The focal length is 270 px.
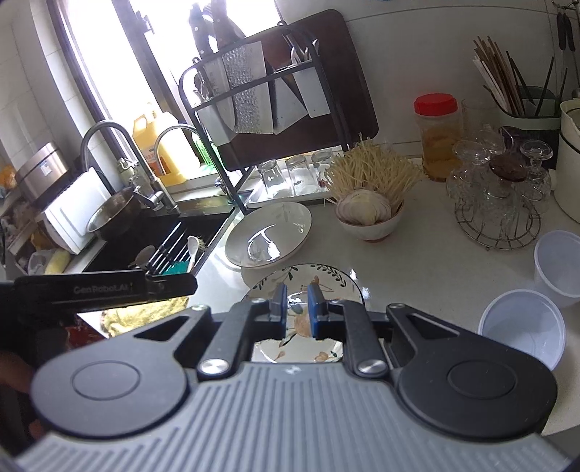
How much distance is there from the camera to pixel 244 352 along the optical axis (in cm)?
6.4

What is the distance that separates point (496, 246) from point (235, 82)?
0.536 m

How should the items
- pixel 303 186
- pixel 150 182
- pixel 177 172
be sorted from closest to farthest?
pixel 303 186
pixel 150 182
pixel 177 172

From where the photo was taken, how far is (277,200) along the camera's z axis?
2.034 feet

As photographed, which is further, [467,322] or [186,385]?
[467,322]

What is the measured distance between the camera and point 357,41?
45.9 centimetres

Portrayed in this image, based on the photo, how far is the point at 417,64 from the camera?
1.473 ft

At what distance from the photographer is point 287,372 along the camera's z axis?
0.054 meters

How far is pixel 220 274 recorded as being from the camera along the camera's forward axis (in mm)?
523

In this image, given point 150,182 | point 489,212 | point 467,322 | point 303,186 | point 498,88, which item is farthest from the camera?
point 150,182

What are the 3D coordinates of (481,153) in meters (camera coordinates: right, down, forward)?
(0.273, -0.101, 0.311)

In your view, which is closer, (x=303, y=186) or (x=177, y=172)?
(x=303, y=186)

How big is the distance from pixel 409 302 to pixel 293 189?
1.334ft

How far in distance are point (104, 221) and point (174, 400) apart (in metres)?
1.217

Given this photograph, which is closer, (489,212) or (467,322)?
(467,322)

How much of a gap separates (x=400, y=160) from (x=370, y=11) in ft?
1.066

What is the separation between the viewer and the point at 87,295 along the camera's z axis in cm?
11.7

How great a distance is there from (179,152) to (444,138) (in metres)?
0.839

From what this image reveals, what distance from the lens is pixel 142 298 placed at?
15.3 centimetres

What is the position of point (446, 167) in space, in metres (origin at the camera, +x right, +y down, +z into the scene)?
(0.315, -0.113, 0.485)

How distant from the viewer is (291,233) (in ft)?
1.769

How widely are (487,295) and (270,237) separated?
0.418 m

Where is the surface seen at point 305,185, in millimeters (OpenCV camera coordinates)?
(27, -90, 640)
